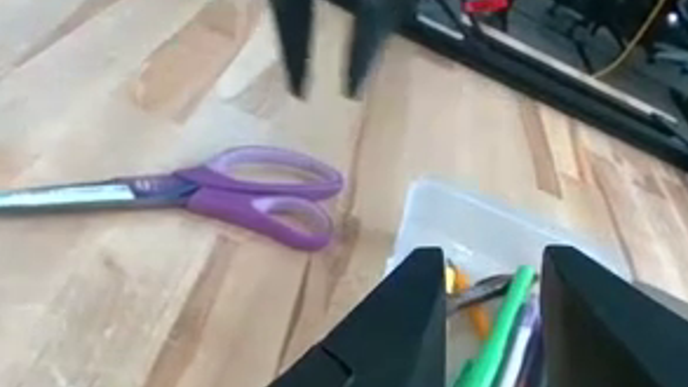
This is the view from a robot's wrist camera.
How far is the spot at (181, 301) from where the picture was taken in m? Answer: 0.321 m
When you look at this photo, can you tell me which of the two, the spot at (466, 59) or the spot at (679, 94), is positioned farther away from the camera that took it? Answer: The spot at (679, 94)
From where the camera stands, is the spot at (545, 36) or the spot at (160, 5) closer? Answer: The spot at (160, 5)
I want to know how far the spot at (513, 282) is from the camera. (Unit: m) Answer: 0.361 m
